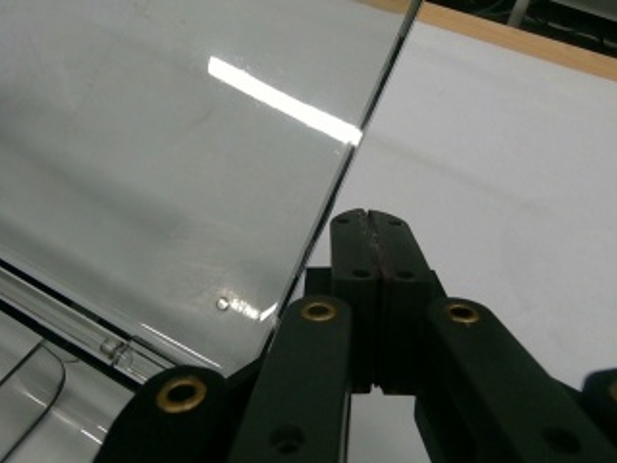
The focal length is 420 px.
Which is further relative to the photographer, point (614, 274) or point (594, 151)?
point (594, 151)

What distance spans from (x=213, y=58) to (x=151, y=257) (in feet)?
0.47

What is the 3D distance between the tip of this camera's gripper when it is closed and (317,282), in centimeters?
2.8

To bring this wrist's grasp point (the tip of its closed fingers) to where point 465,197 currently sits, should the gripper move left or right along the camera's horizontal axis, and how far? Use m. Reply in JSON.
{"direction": "right", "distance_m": 0.056}

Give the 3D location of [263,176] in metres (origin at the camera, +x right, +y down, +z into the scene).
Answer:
(-0.020, -0.025, 0.191)

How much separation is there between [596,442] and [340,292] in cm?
4.5

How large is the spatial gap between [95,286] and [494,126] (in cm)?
20.2

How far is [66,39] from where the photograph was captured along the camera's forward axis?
0.26 meters

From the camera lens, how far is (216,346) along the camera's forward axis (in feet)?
0.46

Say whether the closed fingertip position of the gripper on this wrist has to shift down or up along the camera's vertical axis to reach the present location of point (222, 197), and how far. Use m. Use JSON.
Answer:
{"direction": "up", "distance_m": 0.023}

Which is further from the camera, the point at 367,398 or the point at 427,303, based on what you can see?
the point at 367,398

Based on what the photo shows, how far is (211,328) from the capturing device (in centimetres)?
14.5

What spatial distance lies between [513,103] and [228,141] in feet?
0.53

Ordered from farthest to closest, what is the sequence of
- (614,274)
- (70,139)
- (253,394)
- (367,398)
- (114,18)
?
(114,18), (70,139), (614,274), (367,398), (253,394)

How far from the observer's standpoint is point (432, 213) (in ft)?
0.59

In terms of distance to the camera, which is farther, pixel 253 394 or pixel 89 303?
pixel 89 303

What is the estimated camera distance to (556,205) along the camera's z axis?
18.4cm

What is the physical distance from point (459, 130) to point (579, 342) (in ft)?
0.39

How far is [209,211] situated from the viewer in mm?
177

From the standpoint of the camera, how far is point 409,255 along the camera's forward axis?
8.6 cm

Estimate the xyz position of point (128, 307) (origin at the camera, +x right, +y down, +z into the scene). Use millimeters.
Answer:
(-63, 27, 149)

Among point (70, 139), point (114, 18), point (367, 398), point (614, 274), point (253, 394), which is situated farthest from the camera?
point (114, 18)

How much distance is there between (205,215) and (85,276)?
0.05 metres

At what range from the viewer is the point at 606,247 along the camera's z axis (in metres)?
0.17

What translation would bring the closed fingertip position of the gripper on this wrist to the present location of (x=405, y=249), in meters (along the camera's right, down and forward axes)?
(0.006, -0.005, -0.023)

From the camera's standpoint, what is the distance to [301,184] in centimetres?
18.8

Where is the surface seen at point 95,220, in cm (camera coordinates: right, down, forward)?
(-8.6, -0.4, 17.4)
